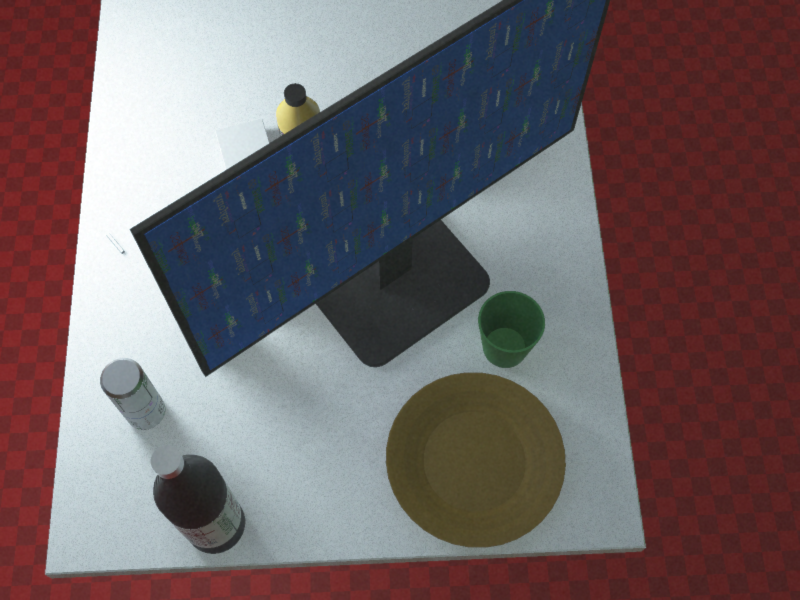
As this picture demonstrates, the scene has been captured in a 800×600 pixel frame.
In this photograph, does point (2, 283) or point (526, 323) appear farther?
point (2, 283)

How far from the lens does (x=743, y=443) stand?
7.414 feet

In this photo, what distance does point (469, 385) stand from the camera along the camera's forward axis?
4.399ft

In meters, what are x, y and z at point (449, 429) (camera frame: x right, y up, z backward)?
(0.065, -0.171, -1.329)

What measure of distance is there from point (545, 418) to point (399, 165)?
40.9 centimetres

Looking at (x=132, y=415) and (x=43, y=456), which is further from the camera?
(x=43, y=456)

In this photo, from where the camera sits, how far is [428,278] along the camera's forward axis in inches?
55.64

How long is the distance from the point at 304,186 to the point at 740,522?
155.2cm

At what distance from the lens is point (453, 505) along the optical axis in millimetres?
1287

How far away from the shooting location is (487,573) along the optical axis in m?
2.141

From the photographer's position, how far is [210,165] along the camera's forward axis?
1501mm

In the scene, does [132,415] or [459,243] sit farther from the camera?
[459,243]

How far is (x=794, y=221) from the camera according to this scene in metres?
2.494

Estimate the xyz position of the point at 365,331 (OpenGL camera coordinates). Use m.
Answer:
(-0.047, -0.043, -1.380)

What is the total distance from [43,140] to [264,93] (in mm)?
1256

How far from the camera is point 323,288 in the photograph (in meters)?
1.250

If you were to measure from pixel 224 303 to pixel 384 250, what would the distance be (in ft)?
0.827
